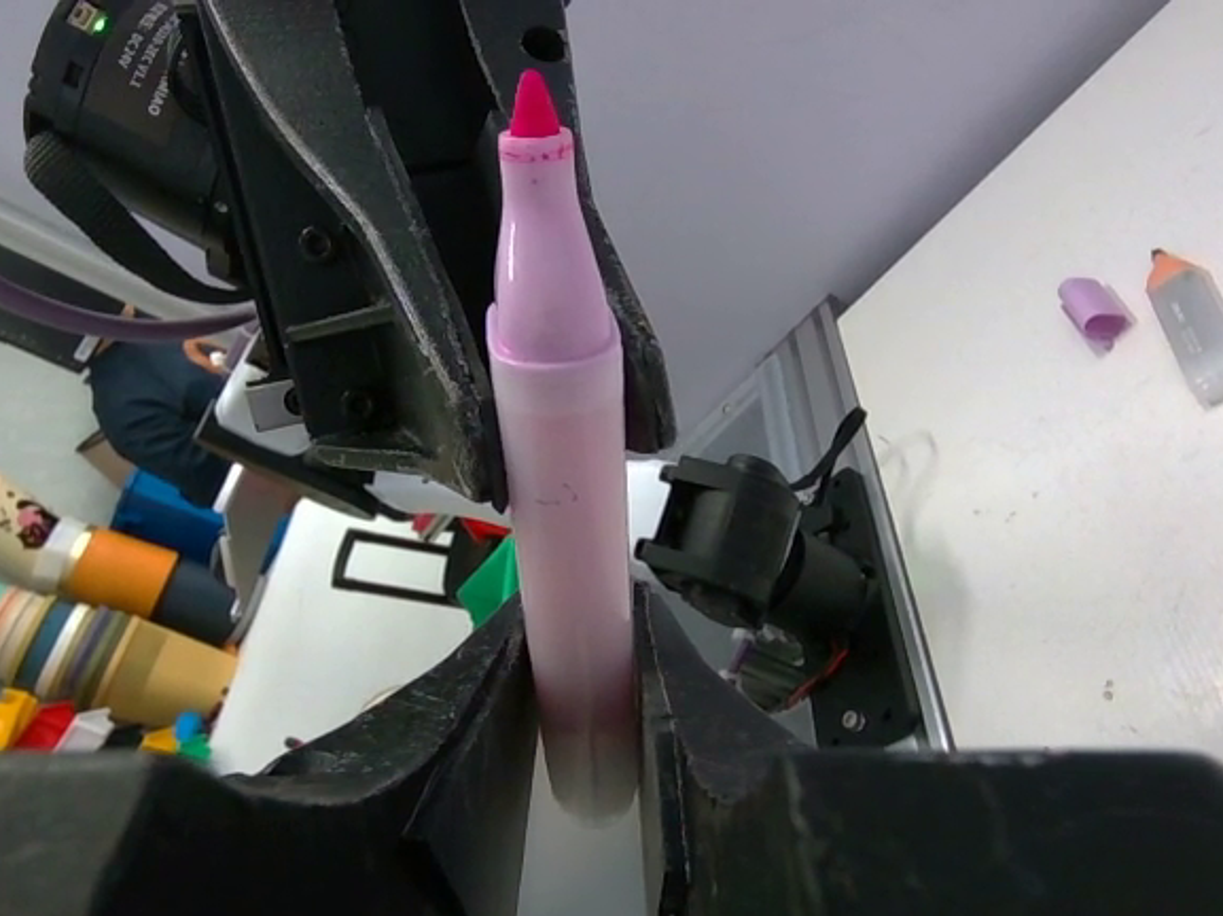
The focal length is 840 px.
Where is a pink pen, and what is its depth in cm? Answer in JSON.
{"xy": [558, 423], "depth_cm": 9.5}
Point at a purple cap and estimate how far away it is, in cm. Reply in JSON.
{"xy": [1092, 310], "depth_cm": 44.2}
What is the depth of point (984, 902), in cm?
3.0
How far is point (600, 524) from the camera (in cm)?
10.3
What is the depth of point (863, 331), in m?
0.65
